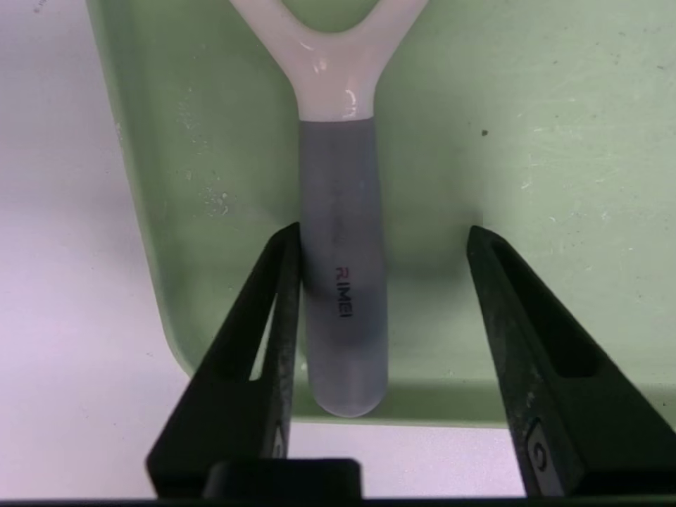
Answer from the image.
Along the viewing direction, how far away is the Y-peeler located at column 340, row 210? 11.6 centimeters
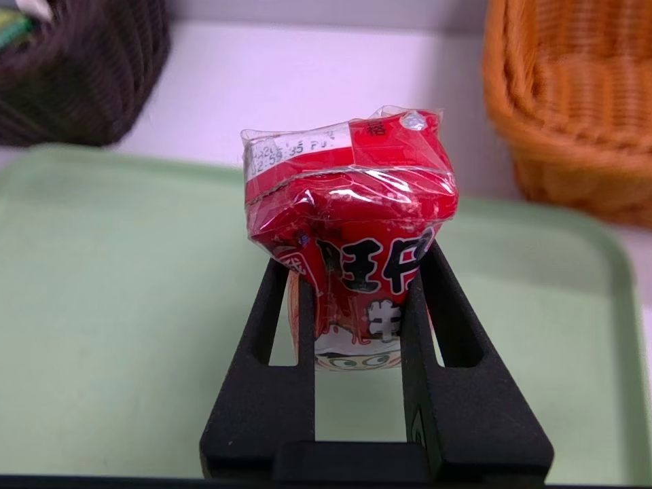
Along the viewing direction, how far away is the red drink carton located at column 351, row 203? 9.0 centimeters
